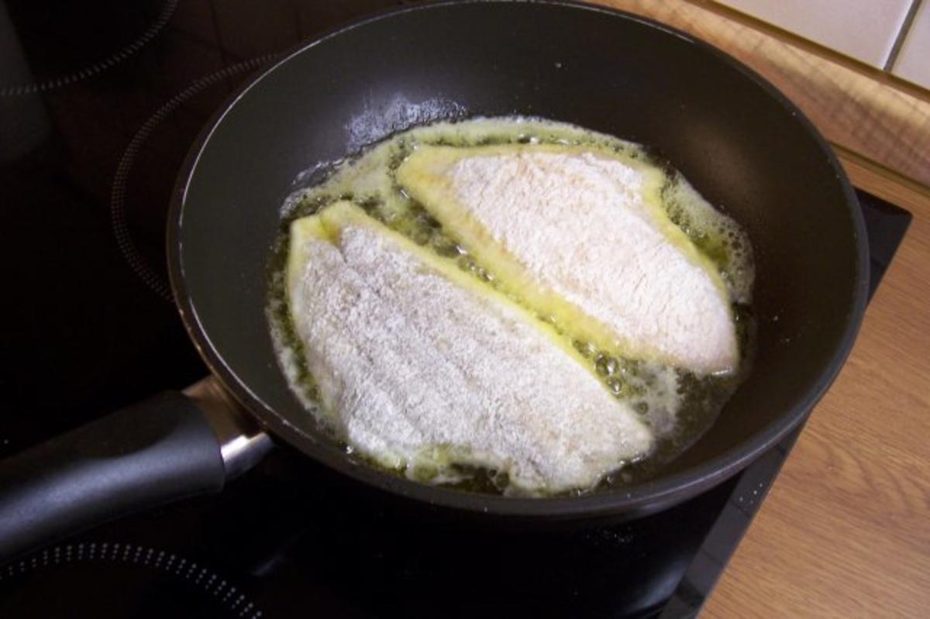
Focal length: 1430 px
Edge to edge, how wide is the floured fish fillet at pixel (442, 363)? ~7.9 centimetres
